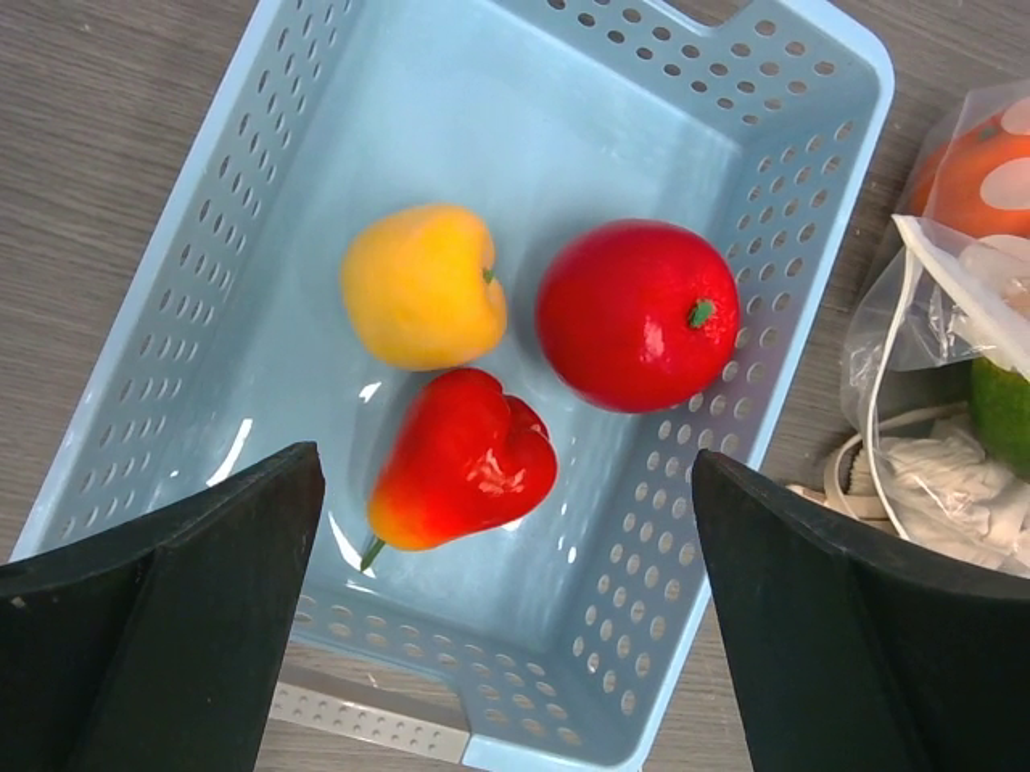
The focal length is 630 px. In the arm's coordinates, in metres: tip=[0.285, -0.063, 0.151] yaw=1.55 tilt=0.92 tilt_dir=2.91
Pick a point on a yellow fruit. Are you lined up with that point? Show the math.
Yellow fruit: pixel (424, 287)
Spot straight below the gripper: (449, 439)
Offset right in the image ≈ -0.010 m
Offset up in the image ≈ 0.054 m
Image right, in the arm's axes = (cos(yaw), sin(yaw)) = (cos(1.55), sin(1.55)) = (0.021, 1.000)
Image up, in the arm's axes = (-sin(yaw), cos(yaw)) = (-1.000, 0.021)
Move = offset right * image right + offset up * image up = -0.010 * (0.021, 1.000) + 0.054 * (-1.000, 0.021) = (-0.054, -0.009) m
New position = tip + move = (0.285, -0.063) + (-0.054, -0.009) = (0.231, -0.072) m
Length of the move = sqrt((-0.054)^2 + (-0.009)^2) = 0.055 m
Lined up (within 0.02 m)? 0.055 >= 0.02, so no
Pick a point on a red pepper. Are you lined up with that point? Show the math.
Red pepper: pixel (467, 460)
Spot straight below the gripper: (449, 439)
Offset right in the image ≈ 0.006 m
Offset up in the image ≈ -0.008 m
Image right, in the arm's axes = (cos(yaw), sin(yaw)) = (cos(1.55), sin(1.55)) = (0.021, 1.000)
Image up, in the arm's axes = (-sin(yaw), cos(yaw)) = (-1.000, 0.021)
Move = offset right * image right + offset up * image up = 0.006 * (0.021, 1.000) + (-0.008) * (-1.000, 0.021) = (0.008, 0.006) m
New position = tip + move = (0.285, -0.063) + (0.008, 0.006) = (0.293, -0.057) m
Length of the move = sqrt(0.008^2 + 0.006^2) = 0.010 m
Lined up (within 0.02 m)? 0.010 < 0.02, so yes
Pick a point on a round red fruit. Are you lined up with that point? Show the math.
Round red fruit: pixel (638, 316)
Spot straight below the gripper: (449, 439)
Offset right in the image ≈ 0.064 m
Offset up in the image ≈ 0.044 m
Image right, in the arm's axes = (cos(yaw), sin(yaw)) = (cos(1.55), sin(1.55)) = (0.021, 1.000)
Image up, in the arm's axes = (-sin(yaw), cos(yaw)) = (-1.000, 0.021)
Move = offset right * image right + offset up * image up = 0.064 * (0.021, 1.000) + 0.044 * (-1.000, 0.021) = (-0.043, 0.065) m
New position = tip + move = (0.285, -0.063) + (-0.043, 0.065) = (0.242, 0.002) m
Length of the move = sqrt((-0.043)^2 + 0.065^2) = 0.078 m
Lined up (within 0.02 m)? 0.078 >= 0.02, so no
